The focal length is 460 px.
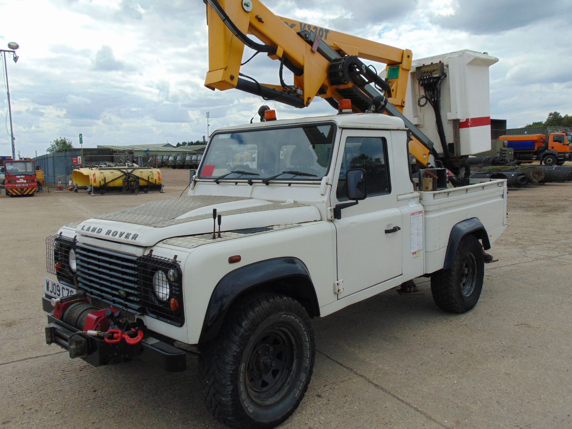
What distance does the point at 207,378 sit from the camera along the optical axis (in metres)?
2.79

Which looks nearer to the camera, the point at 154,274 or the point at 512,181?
the point at 154,274

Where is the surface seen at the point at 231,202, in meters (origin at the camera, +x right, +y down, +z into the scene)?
(-0.45, -0.10, 3.74)

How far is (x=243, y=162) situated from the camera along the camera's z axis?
4.40m

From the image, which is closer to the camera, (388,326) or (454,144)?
(388,326)

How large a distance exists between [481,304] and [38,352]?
16.1 ft

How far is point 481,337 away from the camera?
15.0 ft

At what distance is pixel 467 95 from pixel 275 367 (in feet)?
15.7

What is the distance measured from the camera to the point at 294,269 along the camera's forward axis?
10.2 ft

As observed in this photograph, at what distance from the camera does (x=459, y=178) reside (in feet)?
21.8

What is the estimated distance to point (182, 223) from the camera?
3.05 metres

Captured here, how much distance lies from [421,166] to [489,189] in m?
0.93

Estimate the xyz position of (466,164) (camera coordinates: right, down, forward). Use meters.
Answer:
(2.59, -0.72, 6.58)

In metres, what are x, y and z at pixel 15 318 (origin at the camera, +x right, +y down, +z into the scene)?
(-3.06, 1.18, 5.13)

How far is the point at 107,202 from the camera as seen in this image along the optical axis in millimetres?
18813

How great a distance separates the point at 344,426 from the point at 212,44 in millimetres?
3711

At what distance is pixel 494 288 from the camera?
6208 millimetres

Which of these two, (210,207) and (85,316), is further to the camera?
(210,207)

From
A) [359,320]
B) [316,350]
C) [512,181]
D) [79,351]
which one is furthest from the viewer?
[512,181]

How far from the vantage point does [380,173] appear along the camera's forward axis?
4166 millimetres

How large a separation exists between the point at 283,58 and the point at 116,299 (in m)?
3.31

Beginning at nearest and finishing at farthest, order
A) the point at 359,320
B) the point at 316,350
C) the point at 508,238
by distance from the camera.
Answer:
the point at 316,350, the point at 359,320, the point at 508,238

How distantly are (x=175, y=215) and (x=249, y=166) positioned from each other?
1.19 m
